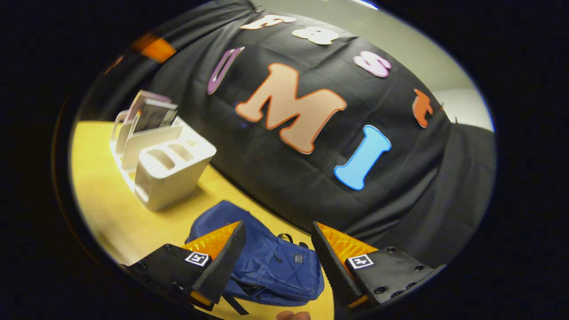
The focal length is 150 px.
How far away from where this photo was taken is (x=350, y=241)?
3.64 inches

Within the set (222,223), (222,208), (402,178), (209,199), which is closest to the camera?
(222,223)

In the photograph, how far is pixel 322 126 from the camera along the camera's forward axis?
0.493 meters

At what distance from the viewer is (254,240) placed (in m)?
0.347

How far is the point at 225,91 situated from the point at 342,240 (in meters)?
0.644

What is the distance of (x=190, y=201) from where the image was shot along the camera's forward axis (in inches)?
14.96

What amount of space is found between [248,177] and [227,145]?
0.175 meters

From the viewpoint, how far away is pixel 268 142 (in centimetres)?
52.8

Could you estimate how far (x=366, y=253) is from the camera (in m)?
0.070

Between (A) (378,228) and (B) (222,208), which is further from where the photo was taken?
(A) (378,228)

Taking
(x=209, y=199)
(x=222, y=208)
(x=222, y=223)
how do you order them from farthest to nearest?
(x=209, y=199)
(x=222, y=208)
(x=222, y=223)

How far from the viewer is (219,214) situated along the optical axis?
0.328 metres

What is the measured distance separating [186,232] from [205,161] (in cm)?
23.4

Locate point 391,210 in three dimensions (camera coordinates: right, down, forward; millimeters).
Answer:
(545, 261, 526)

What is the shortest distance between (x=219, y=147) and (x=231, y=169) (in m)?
0.119

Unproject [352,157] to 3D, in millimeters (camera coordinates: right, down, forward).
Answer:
(270, -29, 508)

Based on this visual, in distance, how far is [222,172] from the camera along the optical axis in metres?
0.625

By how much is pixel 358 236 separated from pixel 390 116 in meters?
0.683

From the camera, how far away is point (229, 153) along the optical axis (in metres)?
0.569

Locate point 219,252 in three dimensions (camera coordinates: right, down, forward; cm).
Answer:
(-4.6, 7.2, 7.6)

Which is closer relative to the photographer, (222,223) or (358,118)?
(222,223)

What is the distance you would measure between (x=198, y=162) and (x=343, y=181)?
1.696 feet

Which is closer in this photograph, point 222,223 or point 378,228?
point 222,223
